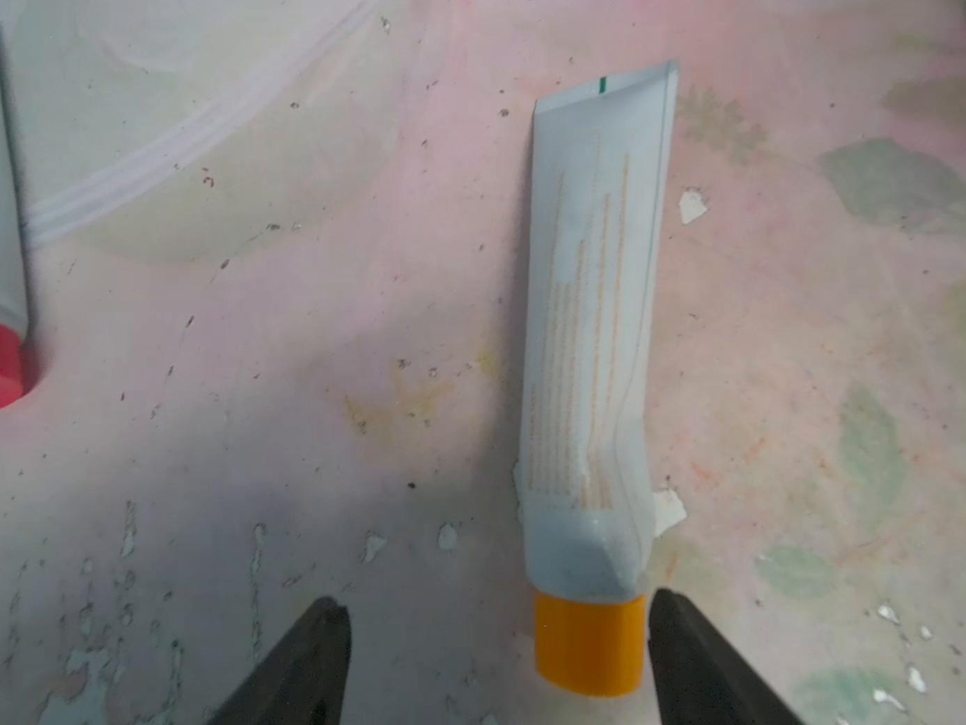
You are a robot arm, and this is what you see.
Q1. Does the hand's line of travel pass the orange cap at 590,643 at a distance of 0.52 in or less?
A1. No.

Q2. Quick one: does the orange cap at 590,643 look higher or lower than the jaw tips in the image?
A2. The orange cap at 590,643 is lower in the image.

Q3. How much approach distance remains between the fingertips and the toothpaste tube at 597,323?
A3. Close to 5.0 cm.

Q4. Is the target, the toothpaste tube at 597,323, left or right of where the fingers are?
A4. right

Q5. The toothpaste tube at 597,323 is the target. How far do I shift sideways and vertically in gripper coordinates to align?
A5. Move 2.6 cm to the right and 3.1 cm up.

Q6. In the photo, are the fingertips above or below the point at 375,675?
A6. In the photo, the fingertips are above the point at 375,675.

